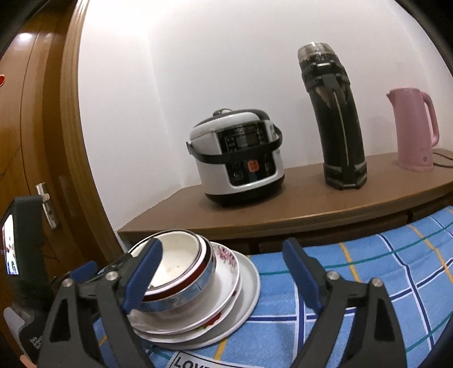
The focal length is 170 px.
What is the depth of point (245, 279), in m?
0.221
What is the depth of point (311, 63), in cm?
24.2
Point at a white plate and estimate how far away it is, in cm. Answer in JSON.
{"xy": [189, 316], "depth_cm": 14.0}
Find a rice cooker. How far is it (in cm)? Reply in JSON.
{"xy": [235, 147], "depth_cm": 32.9}
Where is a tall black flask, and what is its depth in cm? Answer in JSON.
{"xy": [324, 76], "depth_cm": 23.2}
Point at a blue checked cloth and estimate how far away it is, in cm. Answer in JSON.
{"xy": [277, 325], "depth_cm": 13.8}
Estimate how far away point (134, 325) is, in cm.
13.3
